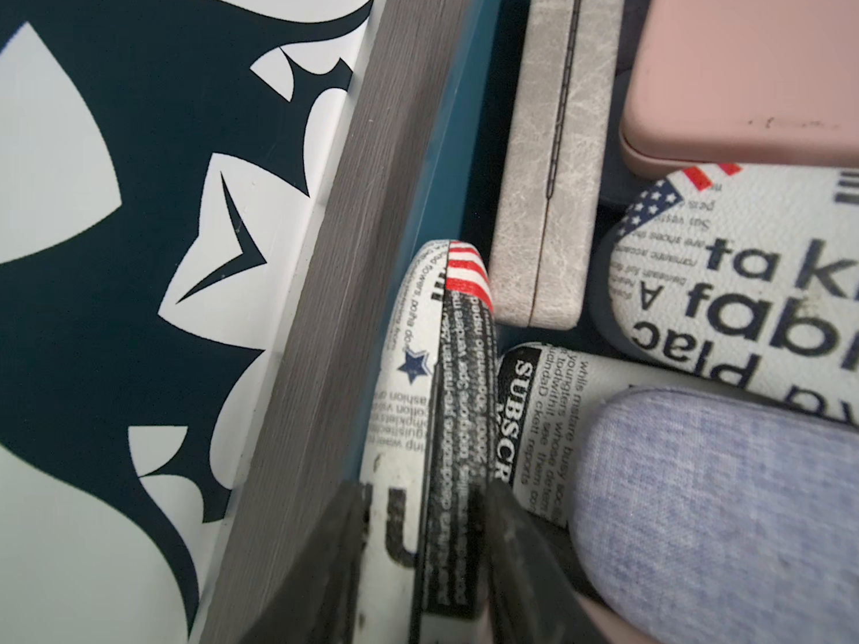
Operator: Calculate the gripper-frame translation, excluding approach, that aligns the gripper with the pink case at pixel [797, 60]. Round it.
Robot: 11 cm to the right, 9 cm up
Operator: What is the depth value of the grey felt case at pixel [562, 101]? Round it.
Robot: 14 cm
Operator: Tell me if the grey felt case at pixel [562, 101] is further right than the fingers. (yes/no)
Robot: Yes
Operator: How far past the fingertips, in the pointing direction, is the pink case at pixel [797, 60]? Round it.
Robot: 6 cm
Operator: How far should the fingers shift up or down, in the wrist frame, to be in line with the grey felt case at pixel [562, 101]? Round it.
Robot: 8 cm up
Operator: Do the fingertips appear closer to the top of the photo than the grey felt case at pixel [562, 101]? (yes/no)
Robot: No
